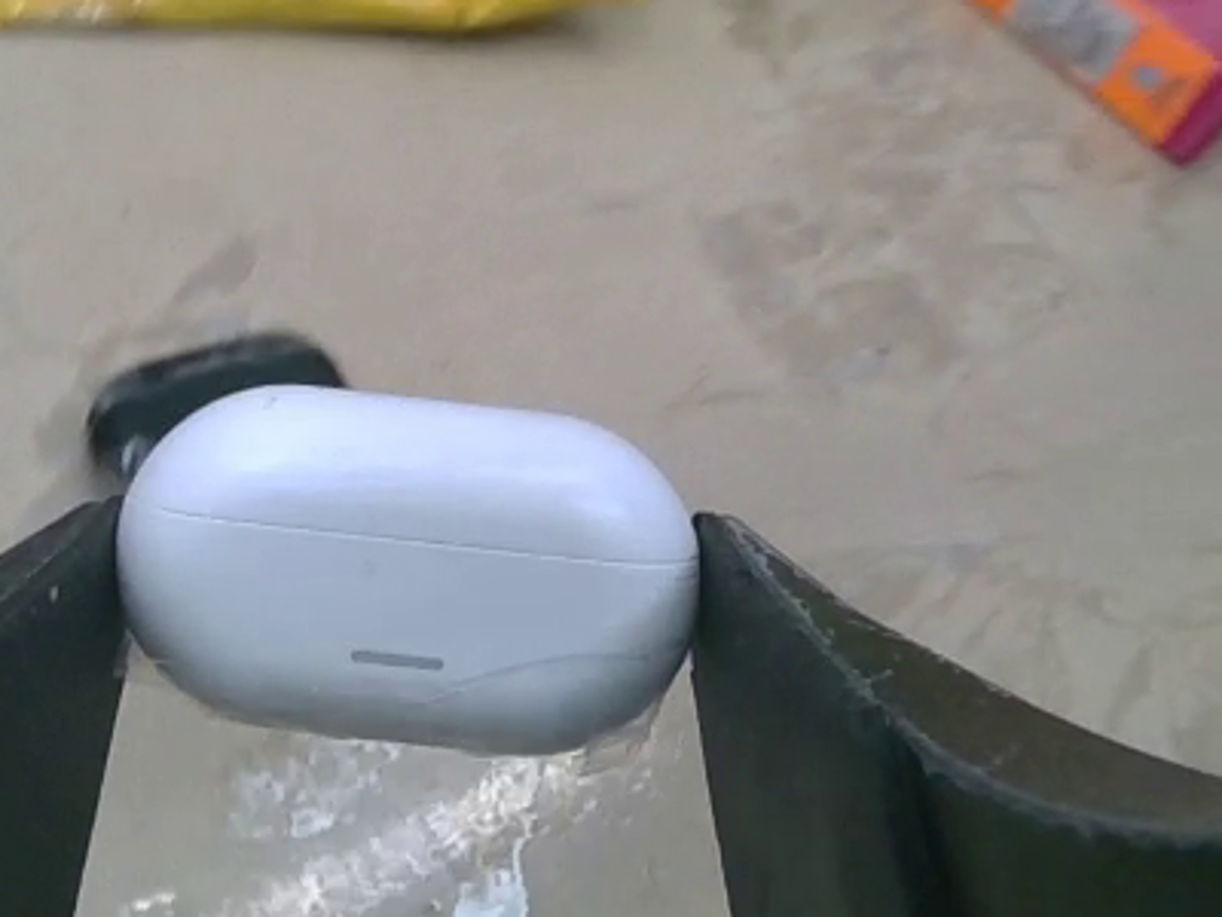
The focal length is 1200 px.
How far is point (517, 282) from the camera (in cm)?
36.8
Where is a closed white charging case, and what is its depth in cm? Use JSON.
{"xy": [407, 570], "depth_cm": 12.6}
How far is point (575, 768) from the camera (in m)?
0.281
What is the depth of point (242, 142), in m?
0.380
